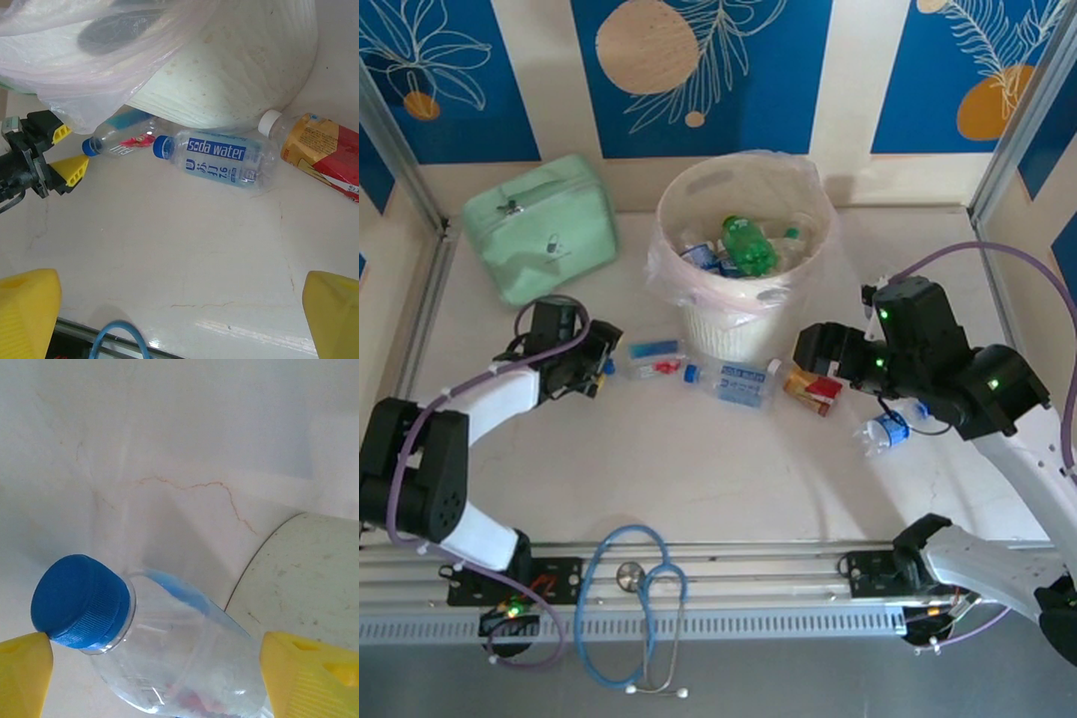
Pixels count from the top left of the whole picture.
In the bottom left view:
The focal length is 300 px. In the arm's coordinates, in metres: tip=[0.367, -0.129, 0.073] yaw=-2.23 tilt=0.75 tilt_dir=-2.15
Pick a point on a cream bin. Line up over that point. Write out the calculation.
Cream bin: pixel (315, 575)
Going straight down, the gripper lands at: (130, 628)
Gap right in the image ≈ 0.146 m
Gap up in the image ≈ -0.031 m, ignoring height (the point only appears above the landing spot because of the viewpoint)
Image right, in the arm's axes = (cos(yaw), sin(yaw)) = (cos(-2.23), sin(-2.23)) = (-0.612, -0.790)
Image up, in the arm's axes = (-sin(yaw), cos(yaw)) = (0.790, -0.612)
Move = gap right · image right + gap up · image up = 0.146 · (-0.612, -0.790) + (-0.031) · (0.790, -0.612) = (-0.114, -0.096) m
Goal = tip + move = (0.367, -0.129) + (-0.114, -0.096) = (0.253, -0.225) m
Distance to move = √((-0.114)² + (-0.096)²) = 0.149 m
Lined up to begin with (within 0.02 m)? 0.149 ≥ 0.02, so no
